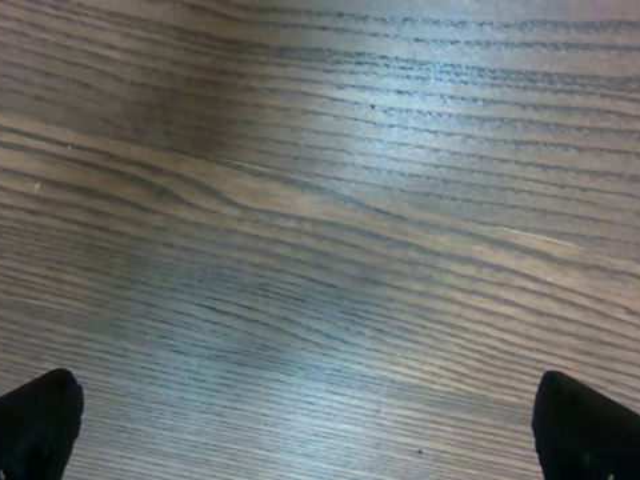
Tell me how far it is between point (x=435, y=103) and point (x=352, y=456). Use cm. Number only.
15.2

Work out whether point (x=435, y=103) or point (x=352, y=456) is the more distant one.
point (x=352, y=456)

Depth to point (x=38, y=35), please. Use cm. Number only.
13.5

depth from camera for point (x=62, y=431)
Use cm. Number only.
8.6

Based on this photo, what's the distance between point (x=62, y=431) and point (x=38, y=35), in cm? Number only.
12.2

